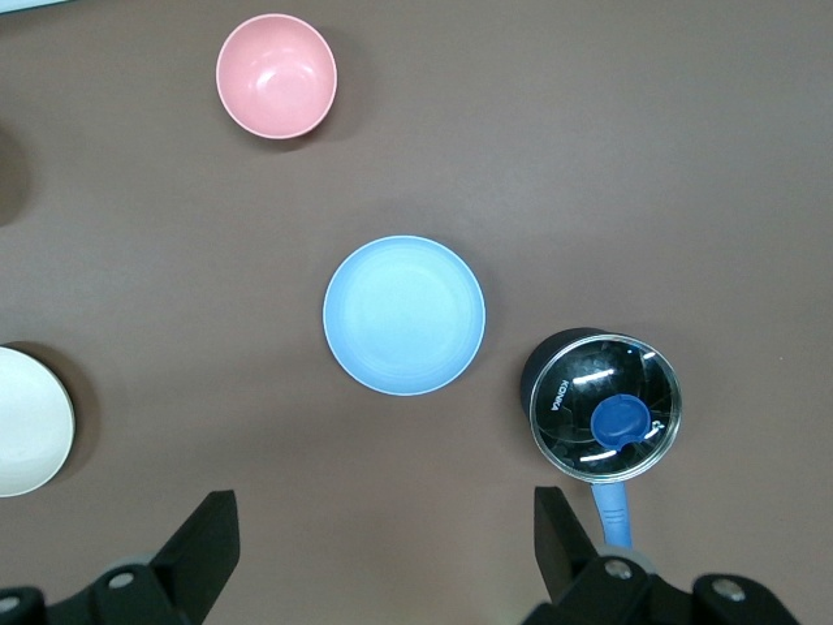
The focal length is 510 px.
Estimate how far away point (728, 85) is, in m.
0.60
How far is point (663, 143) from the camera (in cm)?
61.1
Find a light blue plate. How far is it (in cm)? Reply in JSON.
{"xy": [402, 315], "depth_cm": 63.9}
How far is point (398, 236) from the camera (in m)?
0.61
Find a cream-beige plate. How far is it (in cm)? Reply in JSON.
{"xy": [27, 418], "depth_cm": 64.8}
